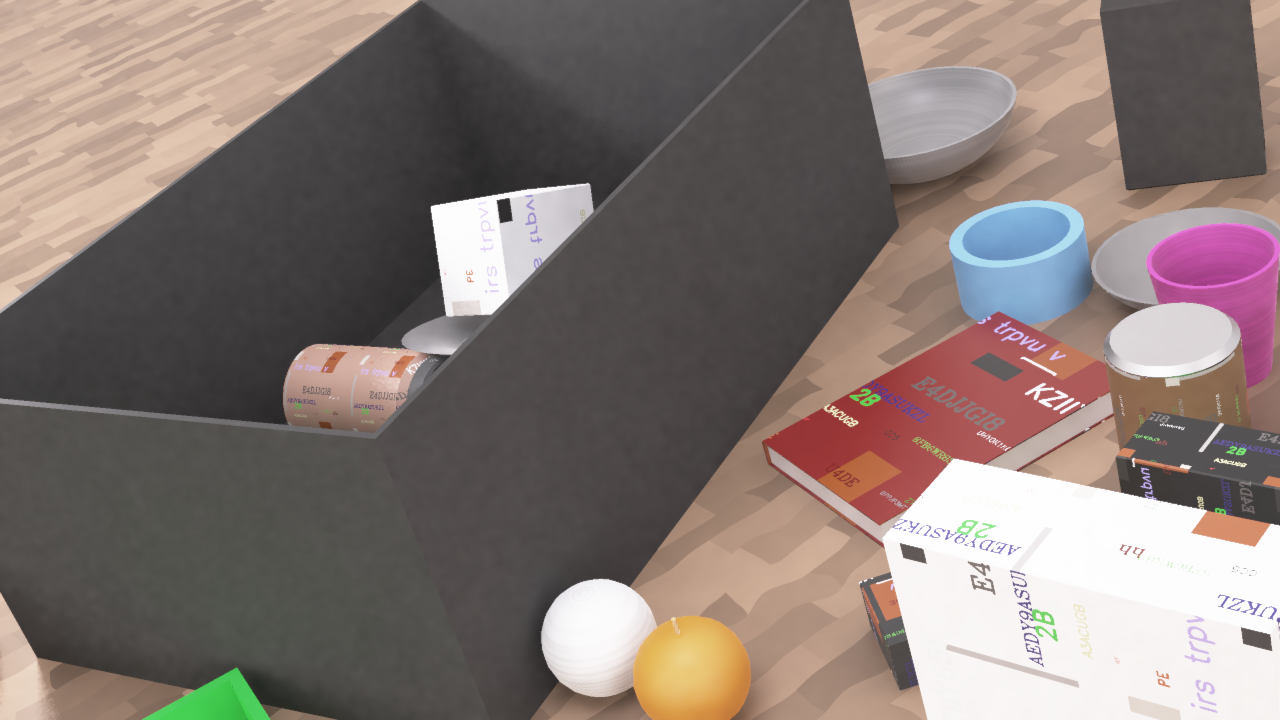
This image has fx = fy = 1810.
Input: I'd like the distance from the camera to the spot at (283, 244). I need it in cm. Format: JSON
Output: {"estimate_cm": 141.6}
Input: Give the depth of the box seen at (502, 242) relative to the camera. I need it in cm. Format: JSON
Output: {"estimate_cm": 132.8}
Input: Could you check which is nearer to the camera, the cup seen at (1223, 264) or the spot at (1014, 624)? Format: JSON
Output: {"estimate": "spot at (1014, 624)"}
Input: From where this photo was taken, how far away is the spot at (1087, 83) in cm? Format: JSON
Output: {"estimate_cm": 157.1}
Input: Could you estimate how far the ball seen at (596, 636) is from the camera in cm? Format: JSON
Output: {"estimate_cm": 100.5}
